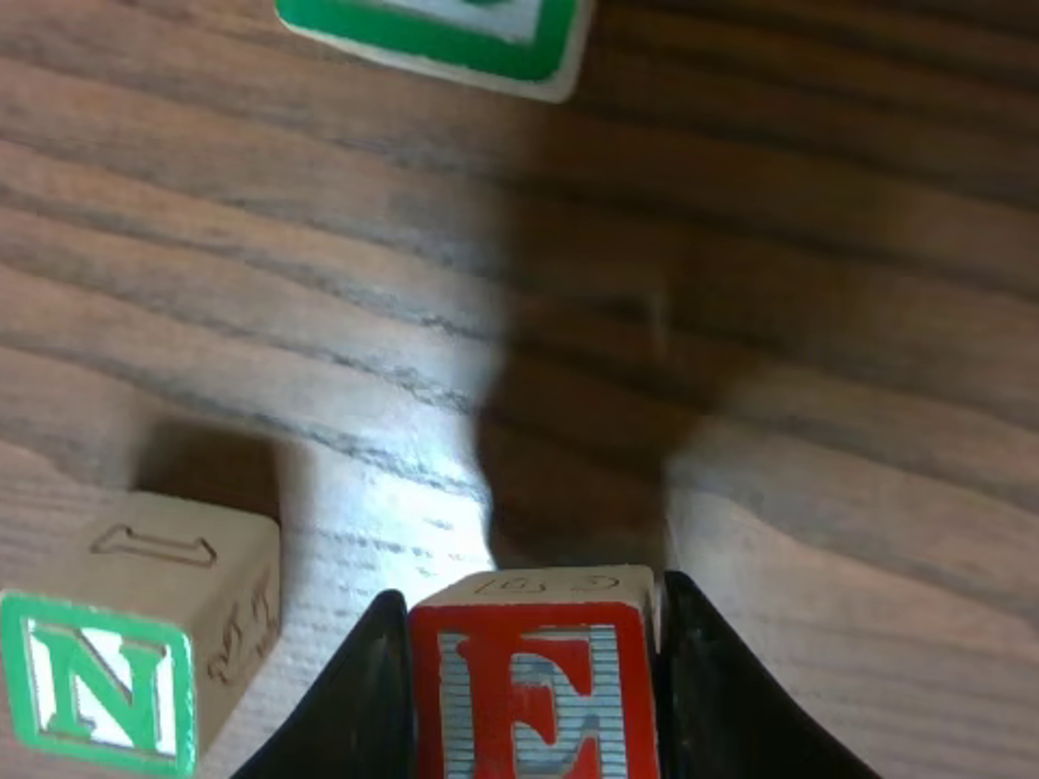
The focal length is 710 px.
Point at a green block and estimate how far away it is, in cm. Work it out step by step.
Pixel: (100, 678)
Opposite edges: (5, 667), (192, 703)
Apparent span = √((192 - 5)² + (703 - 667)²) = 190 px
Real span ≈ 2.9 cm
Distance from the camera = focal length × real span / apparent span = 710 × 2.9 / 190 = 10.8 cm
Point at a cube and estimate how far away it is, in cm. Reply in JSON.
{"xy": [494, 44], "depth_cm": 6.9}
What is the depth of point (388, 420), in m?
0.117
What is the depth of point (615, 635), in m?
0.080
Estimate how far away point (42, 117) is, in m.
0.106
